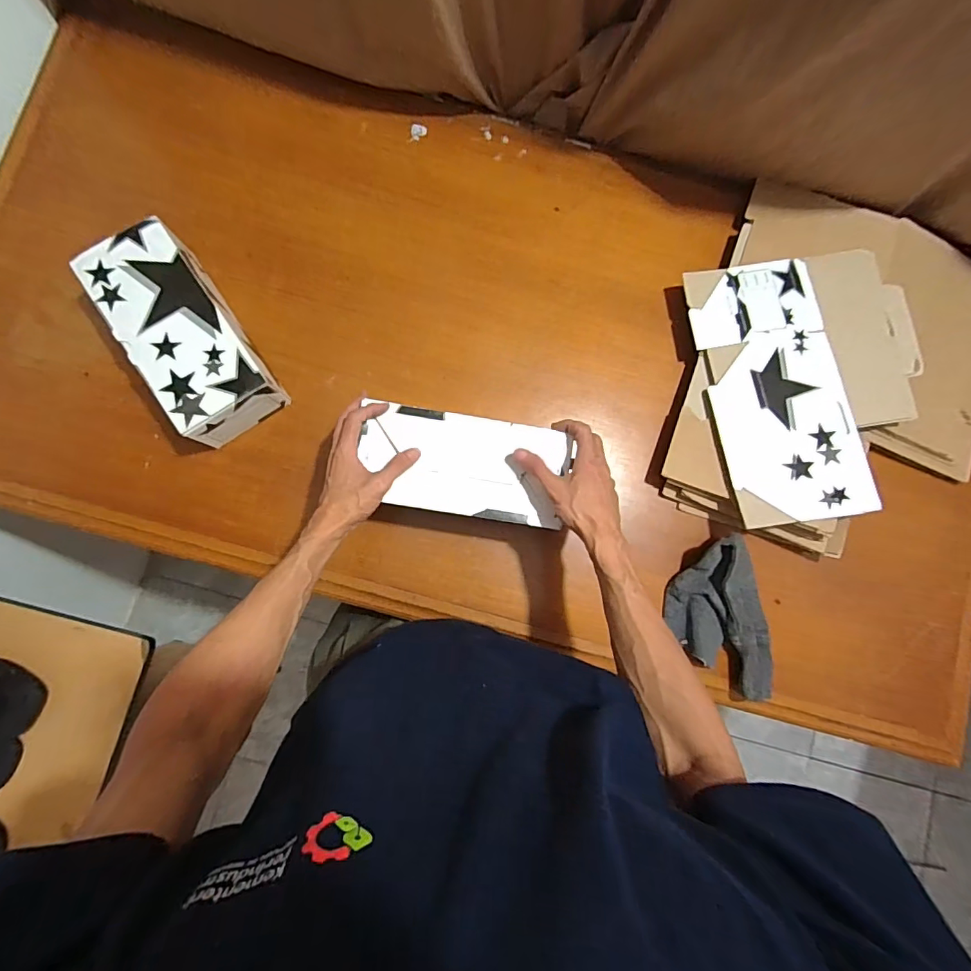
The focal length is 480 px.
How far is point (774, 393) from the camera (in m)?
0.658
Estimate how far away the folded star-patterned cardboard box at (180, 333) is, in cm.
63.4
